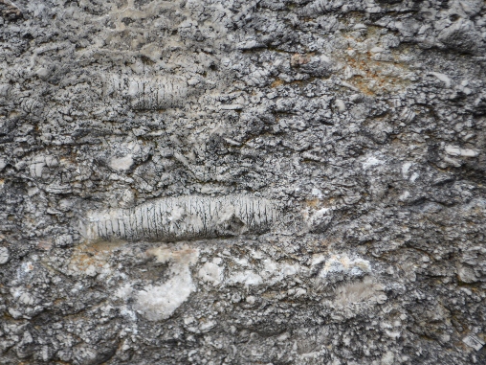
How wide is the ribbed fossil segment at 184,218 where the fingers would close on it? Tell me briefly.
Around 1.6 centimeters across.
the depth at the ribbed fossil segment at 184,218? Tell me briefly.
20.3 centimeters from the camera.
